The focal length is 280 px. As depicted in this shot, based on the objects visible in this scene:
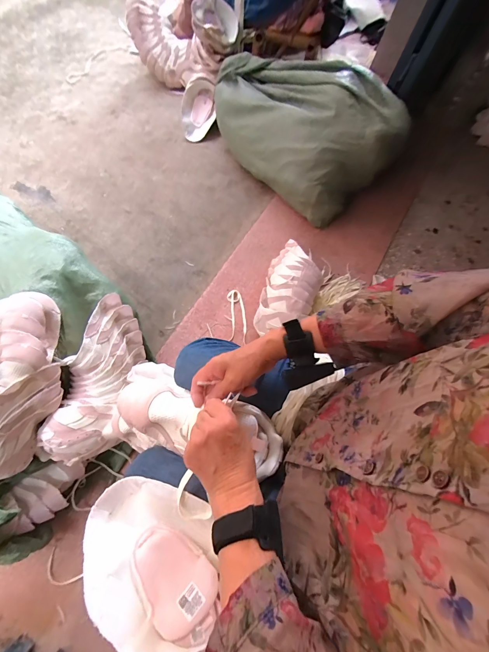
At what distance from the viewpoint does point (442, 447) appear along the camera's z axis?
0.636 ft

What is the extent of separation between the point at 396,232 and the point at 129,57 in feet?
5.823

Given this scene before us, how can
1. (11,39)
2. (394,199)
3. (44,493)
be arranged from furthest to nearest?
(11,39), (394,199), (44,493)

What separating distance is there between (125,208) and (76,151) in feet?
1.494

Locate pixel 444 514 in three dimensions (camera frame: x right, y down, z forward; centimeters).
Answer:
(12.4, 11.6, 17.5)

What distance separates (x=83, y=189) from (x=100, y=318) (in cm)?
85.9

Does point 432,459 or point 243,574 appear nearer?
point 432,459

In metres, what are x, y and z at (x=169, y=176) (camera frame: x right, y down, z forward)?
(-0.330, -0.658, 1.250)

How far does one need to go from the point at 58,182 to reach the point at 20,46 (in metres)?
1.156

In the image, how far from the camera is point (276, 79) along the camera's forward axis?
103.5 centimetres

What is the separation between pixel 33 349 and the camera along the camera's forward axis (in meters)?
0.572

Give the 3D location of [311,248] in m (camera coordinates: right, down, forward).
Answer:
(0.270, -0.311, 1.134)

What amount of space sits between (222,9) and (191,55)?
0.241 meters

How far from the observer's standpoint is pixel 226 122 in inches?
46.44

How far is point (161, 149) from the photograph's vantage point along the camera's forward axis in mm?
1357

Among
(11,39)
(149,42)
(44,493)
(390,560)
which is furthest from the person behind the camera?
(11,39)

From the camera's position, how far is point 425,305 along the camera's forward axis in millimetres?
286

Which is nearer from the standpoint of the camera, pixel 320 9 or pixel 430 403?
pixel 430 403

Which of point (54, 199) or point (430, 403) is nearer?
point (430, 403)

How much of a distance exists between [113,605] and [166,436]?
7.24 inches

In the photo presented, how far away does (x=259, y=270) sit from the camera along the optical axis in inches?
42.20

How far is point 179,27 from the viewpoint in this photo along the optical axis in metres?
1.394

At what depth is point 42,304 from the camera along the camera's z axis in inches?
25.47
